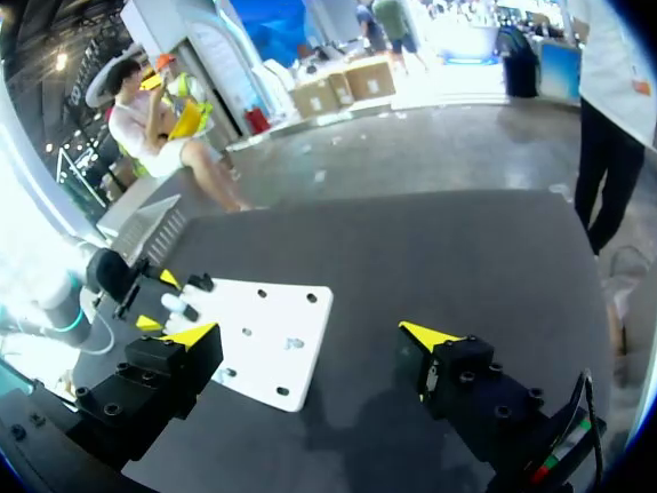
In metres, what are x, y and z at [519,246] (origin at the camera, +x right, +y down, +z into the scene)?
(0.241, 0.001, 0.235)

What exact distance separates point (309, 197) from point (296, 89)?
67.61 inches

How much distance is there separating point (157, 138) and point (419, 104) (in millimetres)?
2424

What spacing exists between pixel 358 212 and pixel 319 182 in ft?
5.018

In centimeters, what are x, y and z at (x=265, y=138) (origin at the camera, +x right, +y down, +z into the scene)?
(-86.2, -149.2, 304.9)

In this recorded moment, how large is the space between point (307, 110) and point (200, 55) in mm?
1707

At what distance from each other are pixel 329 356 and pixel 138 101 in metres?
1.558

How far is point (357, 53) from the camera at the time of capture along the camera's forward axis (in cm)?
284.1

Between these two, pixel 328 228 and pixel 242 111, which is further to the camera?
pixel 242 111

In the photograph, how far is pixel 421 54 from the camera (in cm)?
236.9

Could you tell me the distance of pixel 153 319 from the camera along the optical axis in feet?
1.260

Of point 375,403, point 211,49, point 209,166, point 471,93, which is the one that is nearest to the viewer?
point 375,403

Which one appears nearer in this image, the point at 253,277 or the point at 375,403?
the point at 375,403

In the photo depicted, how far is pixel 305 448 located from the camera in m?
0.184

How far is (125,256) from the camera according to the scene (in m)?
0.625

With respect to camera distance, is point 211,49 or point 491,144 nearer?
point 491,144

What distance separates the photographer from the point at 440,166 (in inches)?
58.52

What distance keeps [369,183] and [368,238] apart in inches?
54.01

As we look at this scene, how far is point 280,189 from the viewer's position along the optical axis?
1.996 m

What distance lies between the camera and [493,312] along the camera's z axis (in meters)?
0.207

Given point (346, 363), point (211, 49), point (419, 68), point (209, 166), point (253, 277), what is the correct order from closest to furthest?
point (346, 363) → point (253, 277) → point (209, 166) → point (211, 49) → point (419, 68)

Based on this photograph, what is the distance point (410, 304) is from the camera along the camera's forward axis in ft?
0.840

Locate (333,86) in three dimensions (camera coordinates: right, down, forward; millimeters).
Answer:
(72, -1923, 2456)
